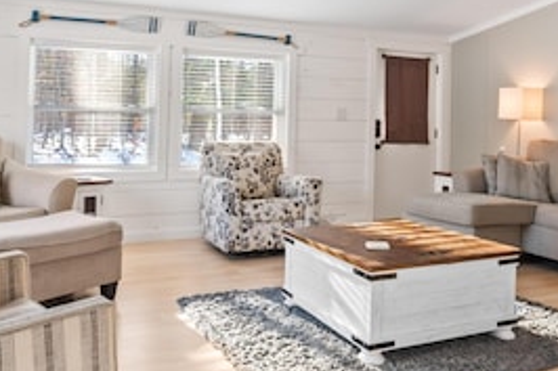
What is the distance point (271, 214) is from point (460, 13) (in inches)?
110

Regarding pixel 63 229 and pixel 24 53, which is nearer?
pixel 63 229

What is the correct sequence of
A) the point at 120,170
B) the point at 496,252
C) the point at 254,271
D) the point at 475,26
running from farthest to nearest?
the point at 475,26 → the point at 120,170 → the point at 254,271 → the point at 496,252

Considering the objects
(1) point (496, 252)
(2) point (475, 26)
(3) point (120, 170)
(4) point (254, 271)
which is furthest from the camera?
(2) point (475, 26)

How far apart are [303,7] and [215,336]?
11.0 ft

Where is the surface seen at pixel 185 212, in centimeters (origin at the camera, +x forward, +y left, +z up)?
(523, 86, -24)

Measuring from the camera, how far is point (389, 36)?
19.6ft

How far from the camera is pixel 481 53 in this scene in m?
5.90

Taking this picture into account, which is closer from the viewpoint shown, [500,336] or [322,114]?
[500,336]

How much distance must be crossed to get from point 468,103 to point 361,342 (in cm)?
420

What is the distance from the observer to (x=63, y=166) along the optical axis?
4.82 meters

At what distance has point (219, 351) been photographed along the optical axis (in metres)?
2.61

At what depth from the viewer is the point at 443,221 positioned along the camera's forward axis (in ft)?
14.9

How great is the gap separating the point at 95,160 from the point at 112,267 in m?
2.02

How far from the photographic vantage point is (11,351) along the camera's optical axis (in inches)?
48.3

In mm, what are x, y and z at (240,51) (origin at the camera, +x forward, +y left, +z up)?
(5363, 373, 1268)

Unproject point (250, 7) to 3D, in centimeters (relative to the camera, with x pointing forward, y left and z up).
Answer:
(504, 26, 158)

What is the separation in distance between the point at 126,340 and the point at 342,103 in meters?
3.74

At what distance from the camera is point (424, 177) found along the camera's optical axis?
6.36 meters

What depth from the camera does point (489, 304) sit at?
9.10 feet

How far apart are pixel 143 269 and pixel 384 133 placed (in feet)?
10.3

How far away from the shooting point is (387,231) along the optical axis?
3.24 m
